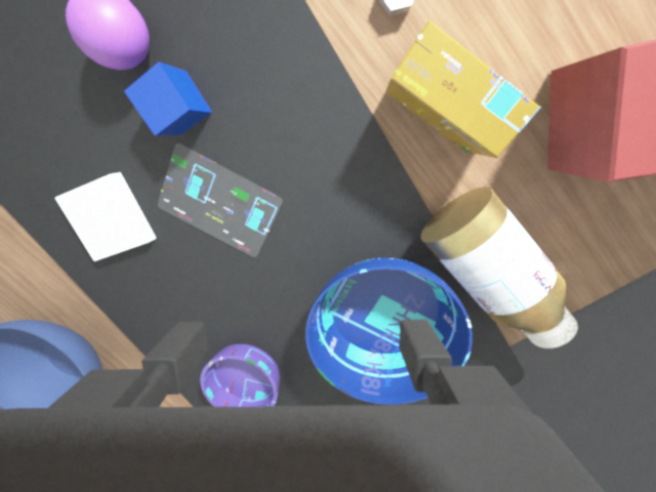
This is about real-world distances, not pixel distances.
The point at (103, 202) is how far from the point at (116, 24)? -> 0.123 m
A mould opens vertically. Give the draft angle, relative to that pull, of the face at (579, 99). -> 0 deg
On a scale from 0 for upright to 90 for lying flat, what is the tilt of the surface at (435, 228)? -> 0 deg
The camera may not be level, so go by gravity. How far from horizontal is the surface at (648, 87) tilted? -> 0 deg
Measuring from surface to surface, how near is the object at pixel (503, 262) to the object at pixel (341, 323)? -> 0.007 m
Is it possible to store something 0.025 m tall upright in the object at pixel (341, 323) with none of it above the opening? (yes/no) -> yes
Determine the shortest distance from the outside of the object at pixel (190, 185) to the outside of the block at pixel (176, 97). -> 0.006 m
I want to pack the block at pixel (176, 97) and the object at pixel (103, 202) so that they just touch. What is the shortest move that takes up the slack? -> 0.060 m
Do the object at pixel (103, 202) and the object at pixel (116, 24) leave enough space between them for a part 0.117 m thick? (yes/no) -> no
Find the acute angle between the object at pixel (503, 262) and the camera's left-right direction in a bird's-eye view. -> 46 deg
